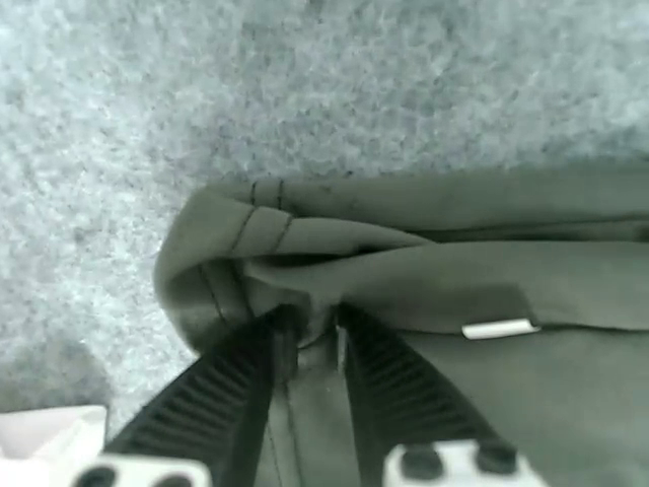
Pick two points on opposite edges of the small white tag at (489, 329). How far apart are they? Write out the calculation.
Physical size ≈ 1.8 cm
Endpoints: (463, 333), (532, 325)
Size in pixels = √((532 − 463)² + (333 − 325)²) = 69 px
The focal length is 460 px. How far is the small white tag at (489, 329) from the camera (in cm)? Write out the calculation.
Distance from the camera = focal length × physical size / size in pixels = 460 × 1.8 / 69 = 12.0 cm
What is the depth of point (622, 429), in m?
0.13
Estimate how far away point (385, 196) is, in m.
0.12
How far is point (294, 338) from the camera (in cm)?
12.6
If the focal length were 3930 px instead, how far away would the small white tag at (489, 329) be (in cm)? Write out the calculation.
Distance from the camera = focal length × physical size / size in pixels = 3930 × 1.8 / 69 = 102.5 cm
